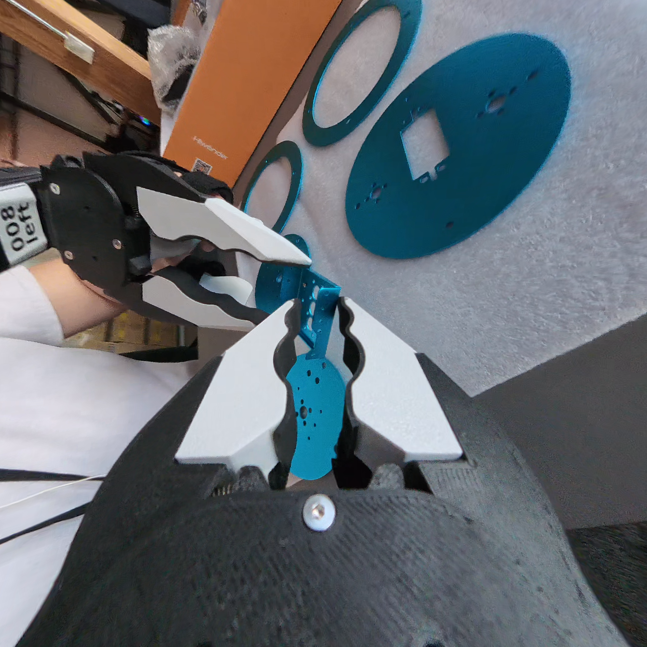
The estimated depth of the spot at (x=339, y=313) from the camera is 12.9 cm.
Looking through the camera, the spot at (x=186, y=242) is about 19.3 cm away.
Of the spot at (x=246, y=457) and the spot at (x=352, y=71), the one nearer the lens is the spot at (x=246, y=457).
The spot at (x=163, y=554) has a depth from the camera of 4.5 cm.
